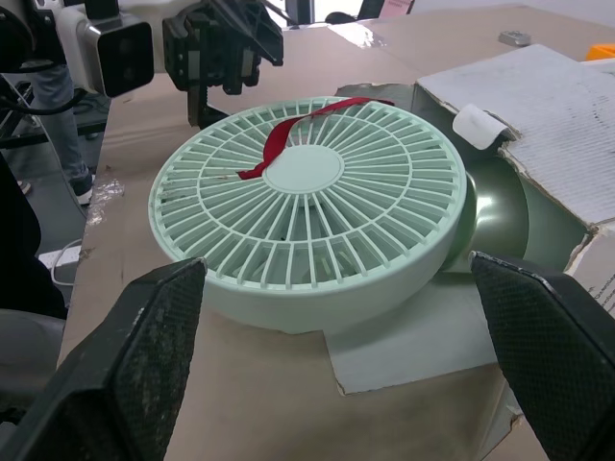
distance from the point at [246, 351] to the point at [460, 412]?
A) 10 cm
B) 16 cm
A

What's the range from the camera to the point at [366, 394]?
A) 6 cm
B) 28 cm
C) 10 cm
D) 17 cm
D

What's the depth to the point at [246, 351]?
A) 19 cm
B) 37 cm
A

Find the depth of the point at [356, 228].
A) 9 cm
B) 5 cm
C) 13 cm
C

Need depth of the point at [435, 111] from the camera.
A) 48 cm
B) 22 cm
B

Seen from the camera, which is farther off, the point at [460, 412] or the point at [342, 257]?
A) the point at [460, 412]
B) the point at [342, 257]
A

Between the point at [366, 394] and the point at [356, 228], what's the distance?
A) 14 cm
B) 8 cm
B

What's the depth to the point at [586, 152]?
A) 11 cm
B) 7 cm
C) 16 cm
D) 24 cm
C

